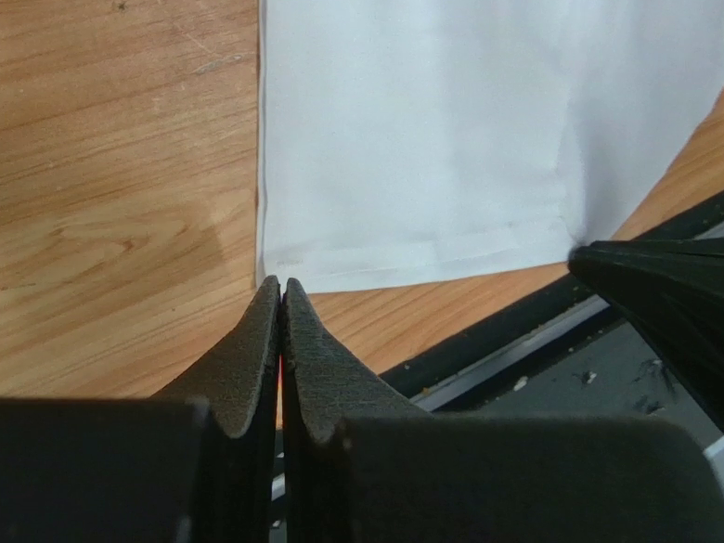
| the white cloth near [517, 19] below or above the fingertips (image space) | above |
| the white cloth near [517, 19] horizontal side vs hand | right |
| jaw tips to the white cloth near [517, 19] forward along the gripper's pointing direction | 8.8 centimetres |
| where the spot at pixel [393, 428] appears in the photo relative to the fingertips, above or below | below |
